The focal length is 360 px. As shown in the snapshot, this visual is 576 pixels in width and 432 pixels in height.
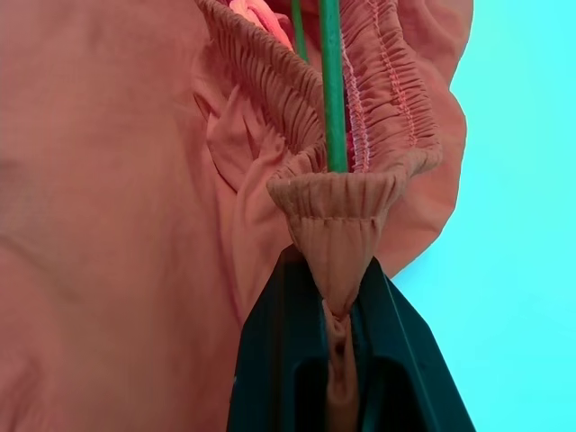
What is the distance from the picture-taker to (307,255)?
6.5 cm

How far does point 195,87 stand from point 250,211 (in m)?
0.067

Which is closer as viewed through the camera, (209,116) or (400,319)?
(400,319)

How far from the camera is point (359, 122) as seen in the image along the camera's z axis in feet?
0.322

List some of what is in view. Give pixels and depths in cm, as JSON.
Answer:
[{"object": "waistband", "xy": [336, 203], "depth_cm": 6.1}]

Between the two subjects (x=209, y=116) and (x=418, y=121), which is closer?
(x=418, y=121)

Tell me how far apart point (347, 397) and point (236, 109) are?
104 millimetres

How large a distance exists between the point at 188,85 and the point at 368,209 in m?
0.113

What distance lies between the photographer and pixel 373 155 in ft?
0.302

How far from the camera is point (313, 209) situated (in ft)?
0.205

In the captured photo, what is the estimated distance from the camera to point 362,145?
96 millimetres

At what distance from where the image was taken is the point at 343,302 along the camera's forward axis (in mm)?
65

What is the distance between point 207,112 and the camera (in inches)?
5.52

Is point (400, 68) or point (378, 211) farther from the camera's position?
point (400, 68)

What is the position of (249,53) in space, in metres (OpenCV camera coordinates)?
(-0.011, -0.052, 0.113)

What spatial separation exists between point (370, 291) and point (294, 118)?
0.198 ft

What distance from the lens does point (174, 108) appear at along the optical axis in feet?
0.461

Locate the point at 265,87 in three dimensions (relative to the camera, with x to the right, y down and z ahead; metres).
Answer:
(-0.006, -0.040, 0.112)
